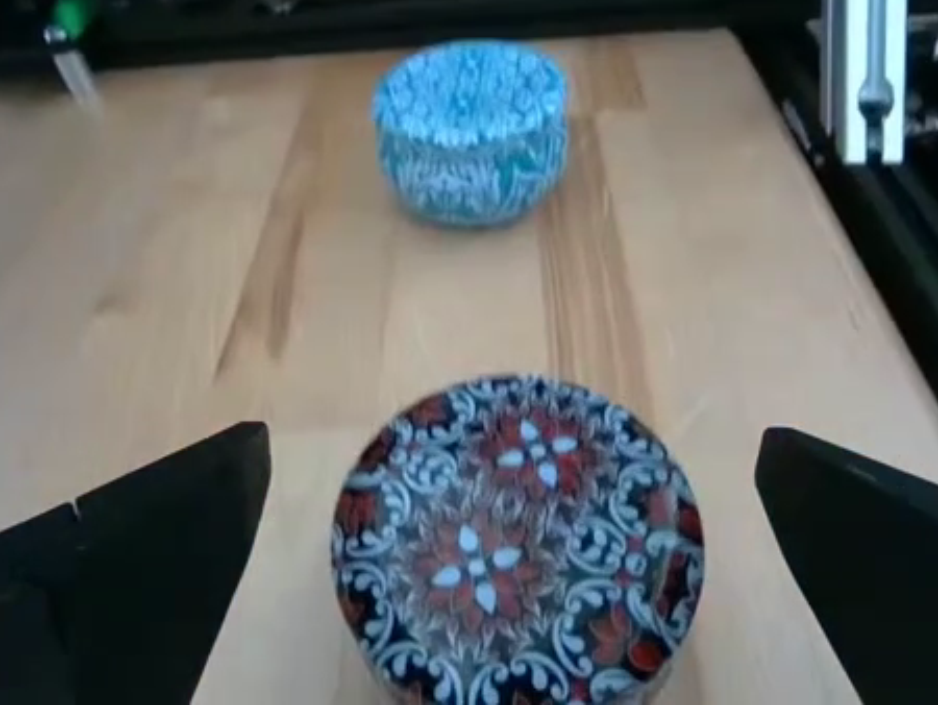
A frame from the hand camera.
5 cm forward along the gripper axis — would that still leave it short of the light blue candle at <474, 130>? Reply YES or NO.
YES
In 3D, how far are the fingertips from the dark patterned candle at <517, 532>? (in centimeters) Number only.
1.2
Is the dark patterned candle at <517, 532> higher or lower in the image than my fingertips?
lower
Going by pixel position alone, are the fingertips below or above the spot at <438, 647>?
above
